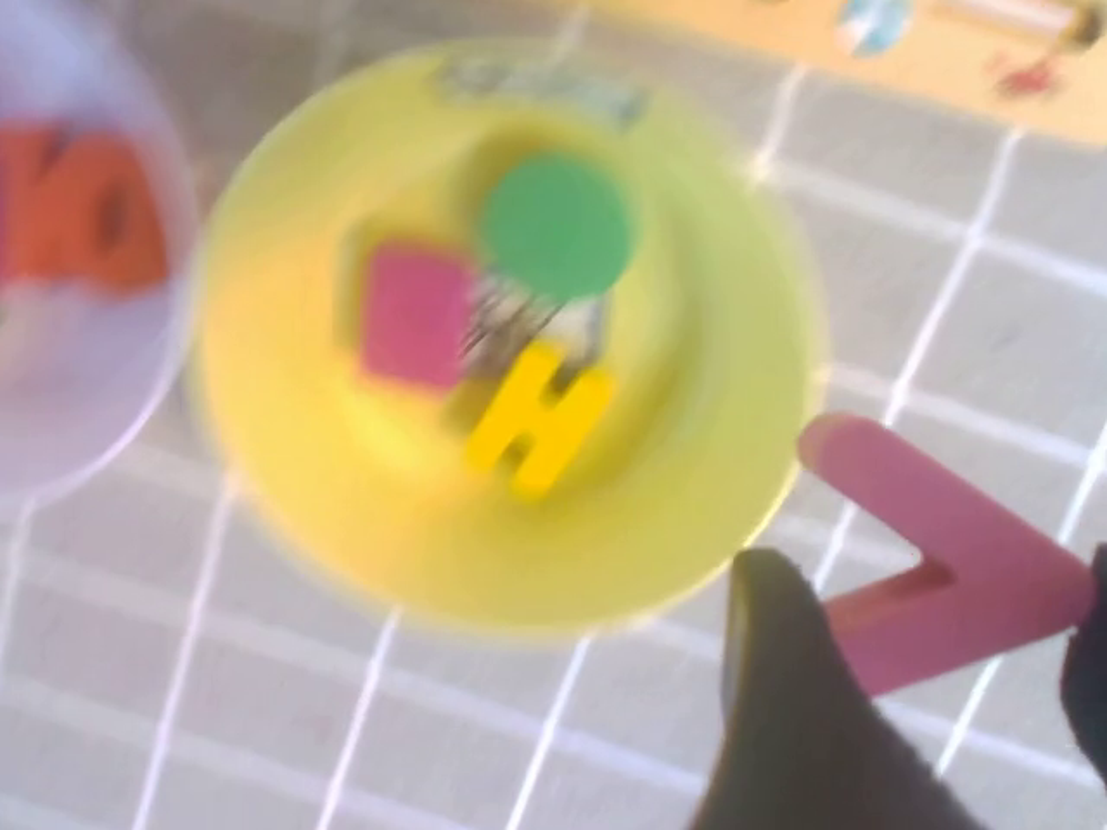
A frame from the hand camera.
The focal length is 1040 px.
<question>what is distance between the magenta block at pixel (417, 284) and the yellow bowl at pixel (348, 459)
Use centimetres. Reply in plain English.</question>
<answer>The straight-line distance between the magenta block at pixel (417, 284) and the yellow bowl at pixel (348, 459) is 4.4 centimeters.</answer>
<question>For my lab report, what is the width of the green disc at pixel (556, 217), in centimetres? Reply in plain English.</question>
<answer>Measured across, the green disc at pixel (556, 217) comes to 3.3 centimeters.</answer>
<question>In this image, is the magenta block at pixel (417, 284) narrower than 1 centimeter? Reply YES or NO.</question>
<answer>NO</answer>
